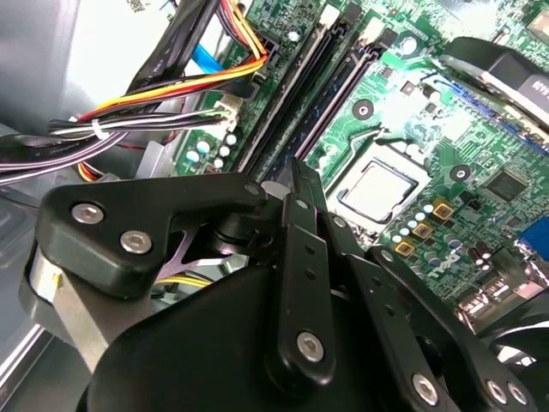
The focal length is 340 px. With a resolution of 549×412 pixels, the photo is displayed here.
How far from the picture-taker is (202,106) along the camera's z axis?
197 mm

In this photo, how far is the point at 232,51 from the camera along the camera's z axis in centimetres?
18.4

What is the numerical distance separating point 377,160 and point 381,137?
0.044 feet

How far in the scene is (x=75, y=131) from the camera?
0.149 m

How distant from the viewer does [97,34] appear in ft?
0.655

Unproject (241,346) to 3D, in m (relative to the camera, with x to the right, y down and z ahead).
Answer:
(-0.006, 0.027, 0.065)

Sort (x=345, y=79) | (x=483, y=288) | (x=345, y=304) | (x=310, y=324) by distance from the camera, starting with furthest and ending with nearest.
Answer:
(x=483, y=288)
(x=345, y=79)
(x=345, y=304)
(x=310, y=324)

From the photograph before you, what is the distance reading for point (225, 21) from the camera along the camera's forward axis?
5.37 inches

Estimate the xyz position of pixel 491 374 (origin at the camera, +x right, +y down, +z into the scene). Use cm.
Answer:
(5.3, 4.2, 8.2)

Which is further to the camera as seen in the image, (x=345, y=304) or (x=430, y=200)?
(x=430, y=200)

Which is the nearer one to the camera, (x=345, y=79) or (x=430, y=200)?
(x=345, y=79)

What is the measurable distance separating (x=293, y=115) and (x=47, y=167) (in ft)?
0.415

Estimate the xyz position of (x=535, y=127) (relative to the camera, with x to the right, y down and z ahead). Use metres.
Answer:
(0.094, -0.028, 0.121)

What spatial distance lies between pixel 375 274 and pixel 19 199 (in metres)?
0.171

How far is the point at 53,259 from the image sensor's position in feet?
0.231

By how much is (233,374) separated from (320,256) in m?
0.042

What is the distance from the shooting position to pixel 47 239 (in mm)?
69

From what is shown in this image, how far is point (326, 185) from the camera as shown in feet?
0.723

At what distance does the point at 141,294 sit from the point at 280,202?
6.7cm

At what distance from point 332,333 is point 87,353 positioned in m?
0.049

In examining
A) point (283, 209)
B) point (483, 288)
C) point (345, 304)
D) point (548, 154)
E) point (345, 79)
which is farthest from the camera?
point (483, 288)

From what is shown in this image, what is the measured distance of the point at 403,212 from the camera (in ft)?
0.739

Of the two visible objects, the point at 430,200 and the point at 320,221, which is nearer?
the point at 320,221
